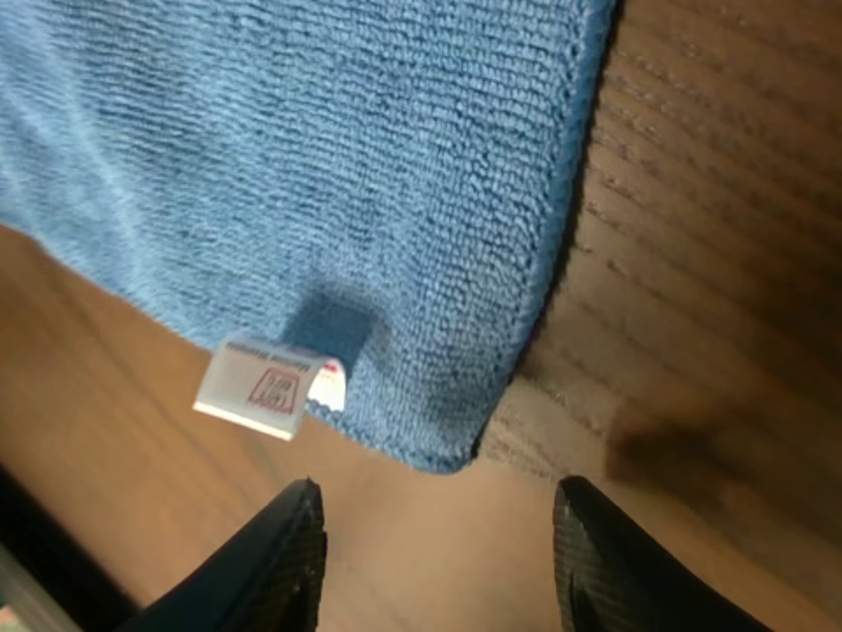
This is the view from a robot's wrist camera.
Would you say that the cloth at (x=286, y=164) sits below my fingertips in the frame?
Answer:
no
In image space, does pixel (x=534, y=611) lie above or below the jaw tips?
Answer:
below
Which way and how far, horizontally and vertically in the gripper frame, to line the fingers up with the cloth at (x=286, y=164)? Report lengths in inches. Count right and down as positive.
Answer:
-1.1, -2.0
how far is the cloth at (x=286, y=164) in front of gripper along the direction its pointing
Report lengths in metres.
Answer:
0.040
